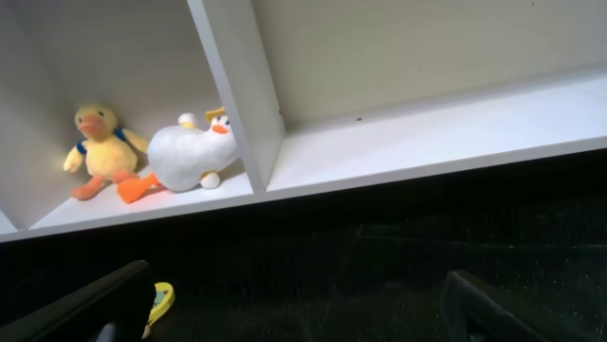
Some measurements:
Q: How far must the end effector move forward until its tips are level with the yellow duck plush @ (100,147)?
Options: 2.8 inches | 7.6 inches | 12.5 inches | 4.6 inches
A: 12.5 inches
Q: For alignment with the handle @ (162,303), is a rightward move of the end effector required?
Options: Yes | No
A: No
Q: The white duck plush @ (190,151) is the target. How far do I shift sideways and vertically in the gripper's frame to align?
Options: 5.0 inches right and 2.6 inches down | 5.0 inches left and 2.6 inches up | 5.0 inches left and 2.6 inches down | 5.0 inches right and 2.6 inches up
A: 5.0 inches left and 2.6 inches down
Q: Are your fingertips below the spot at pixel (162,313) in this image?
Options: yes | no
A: no
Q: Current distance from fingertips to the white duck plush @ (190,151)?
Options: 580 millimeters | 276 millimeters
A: 276 millimeters
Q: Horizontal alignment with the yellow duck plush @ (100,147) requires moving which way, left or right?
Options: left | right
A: left
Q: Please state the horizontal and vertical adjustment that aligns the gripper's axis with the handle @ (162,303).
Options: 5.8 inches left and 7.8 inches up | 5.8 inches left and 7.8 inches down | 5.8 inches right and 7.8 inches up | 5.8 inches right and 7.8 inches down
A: 5.8 inches left and 7.8 inches down
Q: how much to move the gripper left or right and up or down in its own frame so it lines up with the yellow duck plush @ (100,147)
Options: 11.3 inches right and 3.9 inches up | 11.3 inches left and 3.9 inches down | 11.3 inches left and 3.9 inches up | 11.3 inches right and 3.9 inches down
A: 11.3 inches left and 3.9 inches down
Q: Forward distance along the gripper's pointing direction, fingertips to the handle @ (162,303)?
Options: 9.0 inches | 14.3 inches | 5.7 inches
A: 5.7 inches
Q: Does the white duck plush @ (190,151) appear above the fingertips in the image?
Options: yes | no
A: yes
